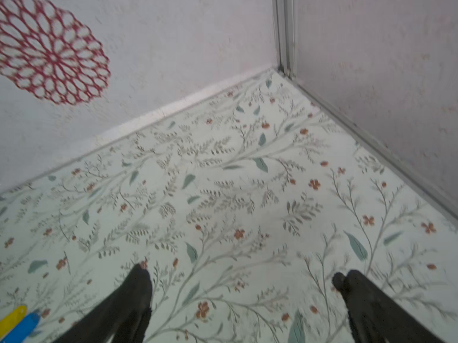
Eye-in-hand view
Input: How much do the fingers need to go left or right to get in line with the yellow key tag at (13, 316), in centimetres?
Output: Left: 31.5 cm.
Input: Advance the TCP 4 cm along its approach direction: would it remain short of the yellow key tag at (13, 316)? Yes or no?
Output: Yes.
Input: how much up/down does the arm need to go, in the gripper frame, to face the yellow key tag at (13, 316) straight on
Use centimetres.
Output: Down: 19.9 cm.
